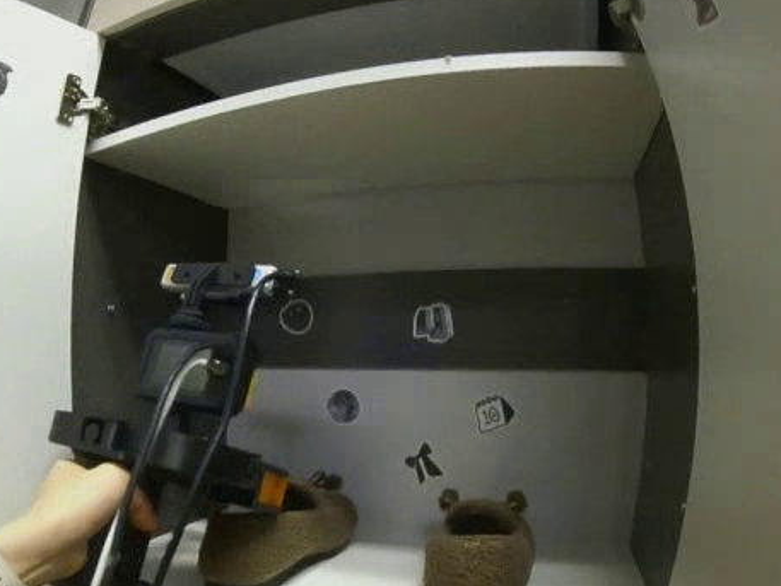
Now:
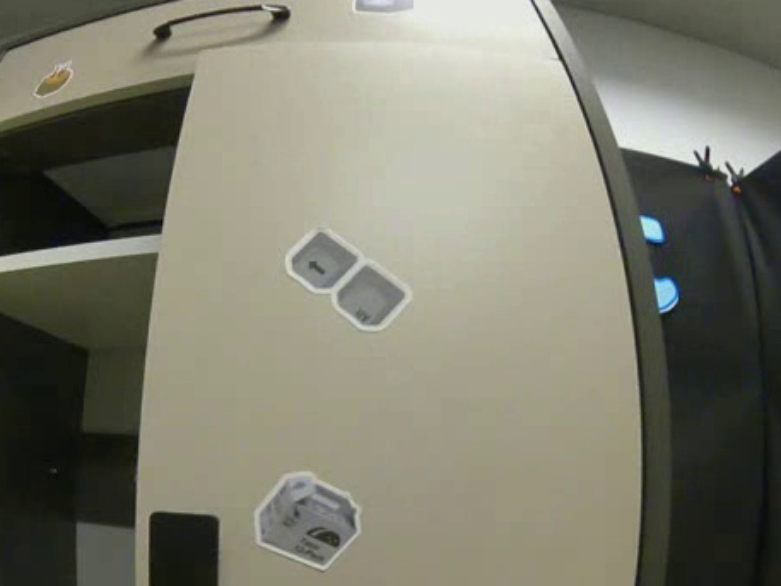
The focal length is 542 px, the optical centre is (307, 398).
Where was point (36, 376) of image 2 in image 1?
[181, 231]
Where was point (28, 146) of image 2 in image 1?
[149, 37]
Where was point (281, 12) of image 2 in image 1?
out of view
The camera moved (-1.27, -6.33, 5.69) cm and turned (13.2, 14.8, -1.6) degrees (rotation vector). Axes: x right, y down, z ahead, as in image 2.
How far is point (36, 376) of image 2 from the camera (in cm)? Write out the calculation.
Same point in image 1: (181, 231)
Lens distortion: too large to triangulate
Depth by eye ~ 53.3 cm
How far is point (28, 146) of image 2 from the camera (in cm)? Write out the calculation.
Same point in image 1: (149, 37)
Lens distortion: too large to triangulate
Depth by eye ~ 42.2 cm
